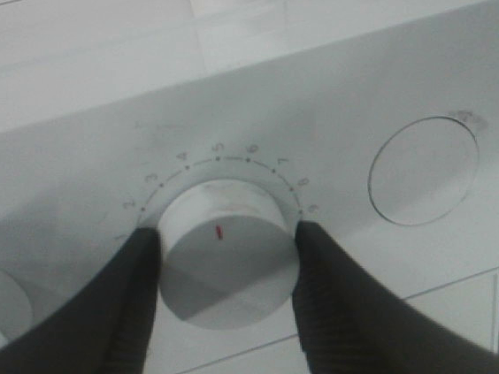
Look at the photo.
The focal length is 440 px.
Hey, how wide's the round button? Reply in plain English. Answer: Close to 0.034 m.
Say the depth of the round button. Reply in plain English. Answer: Roughly 0.125 m.
